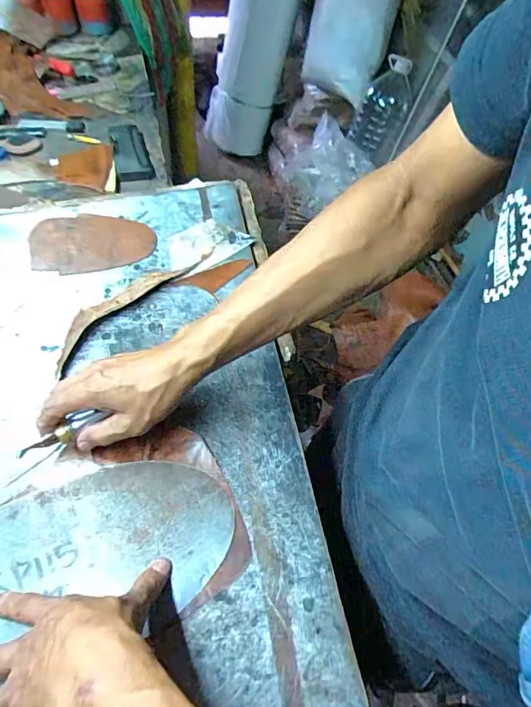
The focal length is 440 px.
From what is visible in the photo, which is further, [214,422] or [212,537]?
[214,422]

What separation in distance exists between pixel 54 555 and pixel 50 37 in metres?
1.07

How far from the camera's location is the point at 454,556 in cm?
26.4

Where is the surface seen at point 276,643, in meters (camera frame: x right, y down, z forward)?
(0.009, 0.225, 0.342)

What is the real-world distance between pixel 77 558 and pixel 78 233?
40.1cm

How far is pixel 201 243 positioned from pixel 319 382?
0.86 m

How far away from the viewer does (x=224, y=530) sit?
0.39 m

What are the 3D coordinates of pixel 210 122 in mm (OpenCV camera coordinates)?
(-257, -1079, 2058)

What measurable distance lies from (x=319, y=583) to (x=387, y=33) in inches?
75.82

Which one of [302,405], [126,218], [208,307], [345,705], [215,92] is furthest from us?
[215,92]

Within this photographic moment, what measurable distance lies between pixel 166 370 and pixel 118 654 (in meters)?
0.20

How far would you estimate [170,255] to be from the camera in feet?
1.84

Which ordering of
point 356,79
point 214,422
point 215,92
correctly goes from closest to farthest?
point 214,422
point 356,79
point 215,92

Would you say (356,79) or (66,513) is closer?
(66,513)

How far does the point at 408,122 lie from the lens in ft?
5.36

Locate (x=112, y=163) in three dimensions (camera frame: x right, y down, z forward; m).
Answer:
(-0.241, -0.300, 0.695)

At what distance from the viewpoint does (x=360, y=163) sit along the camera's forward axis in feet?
5.58

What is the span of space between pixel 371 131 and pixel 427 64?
0.909 feet

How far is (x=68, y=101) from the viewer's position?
2.777ft

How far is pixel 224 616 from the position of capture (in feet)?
1.15

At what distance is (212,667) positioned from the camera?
0.33 meters

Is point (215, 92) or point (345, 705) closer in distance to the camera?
point (345, 705)

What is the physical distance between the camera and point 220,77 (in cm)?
198.8
